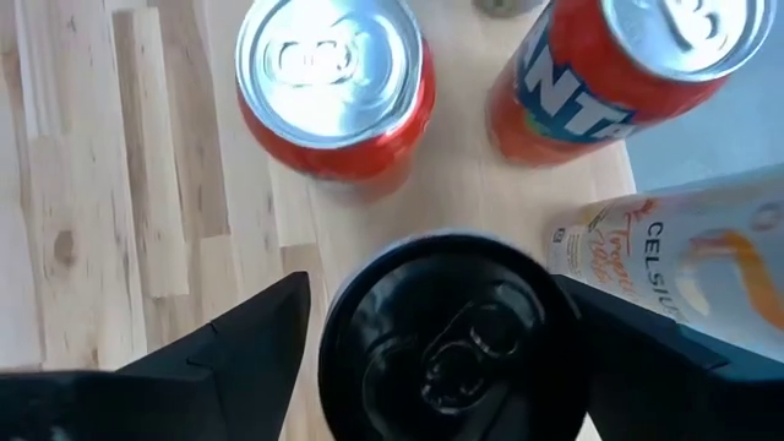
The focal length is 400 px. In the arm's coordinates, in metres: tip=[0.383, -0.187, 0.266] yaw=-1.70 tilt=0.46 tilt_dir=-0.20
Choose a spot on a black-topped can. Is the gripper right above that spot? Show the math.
Black-topped can: pixel (444, 339)
Spot straight below the gripper: (436, 288)
Offset right in the picture ~ -0.003 m
Offset up in the picture ~ -0.008 m
Picture right, in the arm's axes = (cos(yaw), sin(yaw)) = (cos(-1.70), sin(-1.70)) = (-0.129, -0.992)
Picture up, in the arm's axes = (-sin(yaw), cos(yaw)) = (0.992, -0.129)
Move = offset right * picture right + offset up * picture up = -0.003 * (-0.129, -0.992) + (-0.008) * (0.992, -0.129) = (-0.008, 0.004) m
Goal = tip + move = (0.383, -0.187) + (-0.008, 0.004) = (0.375, -0.183) m
Distance to move = sqrt((-0.008)**2 + 0.004**2) = 0.009 m
Lined up (within 0.02 m)? 0.009 < 0.02, so yes
